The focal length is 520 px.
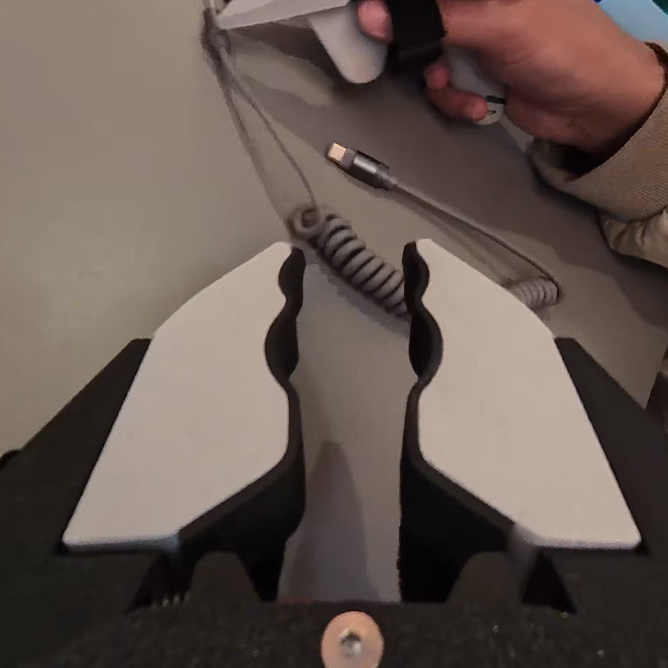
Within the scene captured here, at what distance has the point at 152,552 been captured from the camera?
65mm

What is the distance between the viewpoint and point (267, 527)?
0.244ft

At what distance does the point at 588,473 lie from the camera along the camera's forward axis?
0.07 meters

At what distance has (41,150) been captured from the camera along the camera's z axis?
0.637 feet

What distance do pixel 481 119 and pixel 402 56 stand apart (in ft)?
0.27

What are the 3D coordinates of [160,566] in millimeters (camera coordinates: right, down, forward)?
(-20, 27, 65)

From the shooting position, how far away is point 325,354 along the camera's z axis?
0.21m

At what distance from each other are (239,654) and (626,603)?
4.1 centimetres

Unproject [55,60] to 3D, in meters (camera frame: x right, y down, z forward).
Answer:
(-0.115, -0.115, 0.210)

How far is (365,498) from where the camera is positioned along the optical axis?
194mm

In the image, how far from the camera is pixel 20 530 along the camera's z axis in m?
0.07

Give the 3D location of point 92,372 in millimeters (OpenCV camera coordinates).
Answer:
(-78, 11, 174)

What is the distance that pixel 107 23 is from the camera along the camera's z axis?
0.746 feet

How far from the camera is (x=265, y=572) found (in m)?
0.17

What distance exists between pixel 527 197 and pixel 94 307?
0.24 meters
